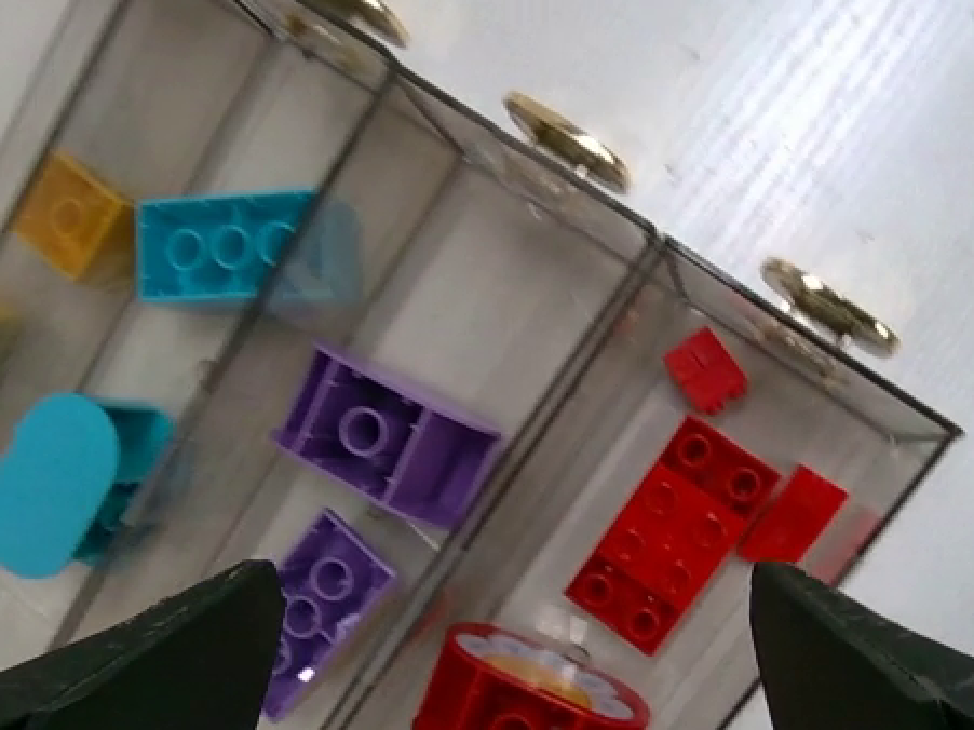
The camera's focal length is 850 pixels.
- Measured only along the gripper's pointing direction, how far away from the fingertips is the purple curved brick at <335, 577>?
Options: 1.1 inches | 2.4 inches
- 2.4 inches
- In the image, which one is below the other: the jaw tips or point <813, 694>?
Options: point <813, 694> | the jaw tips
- point <813, 694>
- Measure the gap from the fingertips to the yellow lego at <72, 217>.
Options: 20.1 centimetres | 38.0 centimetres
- 20.1 centimetres
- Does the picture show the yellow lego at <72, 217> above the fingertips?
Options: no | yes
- yes
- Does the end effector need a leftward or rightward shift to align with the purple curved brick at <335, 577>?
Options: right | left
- left
